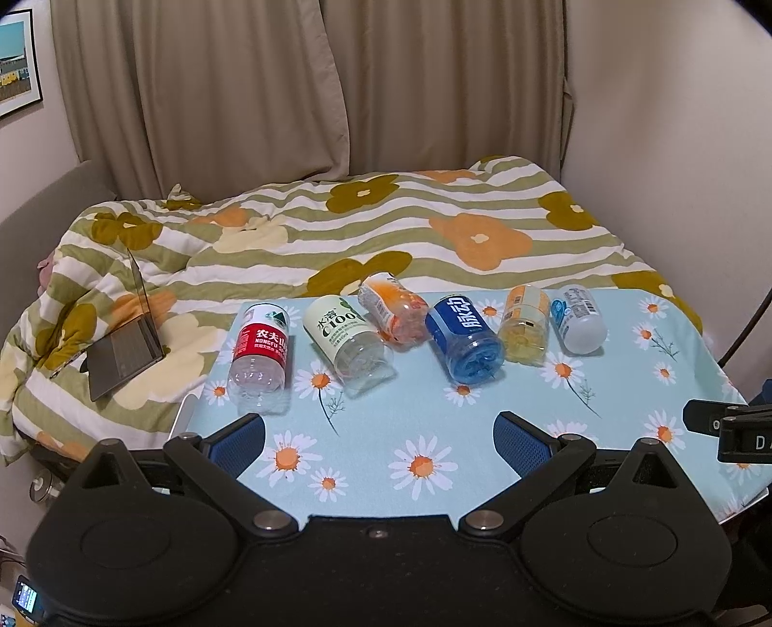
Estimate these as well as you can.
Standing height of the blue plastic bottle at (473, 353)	60 mm
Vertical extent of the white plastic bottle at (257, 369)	59 mm
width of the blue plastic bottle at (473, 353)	55 mm
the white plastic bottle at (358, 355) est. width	58 mm
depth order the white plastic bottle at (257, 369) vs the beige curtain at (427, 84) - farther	the beige curtain
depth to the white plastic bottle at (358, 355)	372 mm
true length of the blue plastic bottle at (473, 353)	101 mm
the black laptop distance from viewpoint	723 mm
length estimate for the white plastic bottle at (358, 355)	117 mm
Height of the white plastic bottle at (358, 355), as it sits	60 mm
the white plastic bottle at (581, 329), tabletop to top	57 mm
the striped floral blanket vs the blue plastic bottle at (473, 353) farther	the striped floral blanket
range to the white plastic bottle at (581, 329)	372 mm
